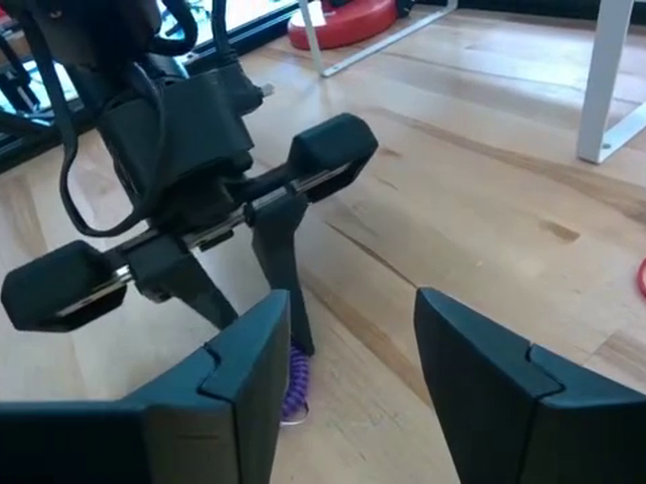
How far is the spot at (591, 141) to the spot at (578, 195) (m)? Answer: 0.038m
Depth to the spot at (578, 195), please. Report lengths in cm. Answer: 26.4cm
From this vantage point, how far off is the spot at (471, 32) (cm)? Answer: 48.4cm
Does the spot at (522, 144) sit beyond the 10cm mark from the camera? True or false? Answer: true
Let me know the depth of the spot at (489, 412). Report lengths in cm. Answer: 7.2cm
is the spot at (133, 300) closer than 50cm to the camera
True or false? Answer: true
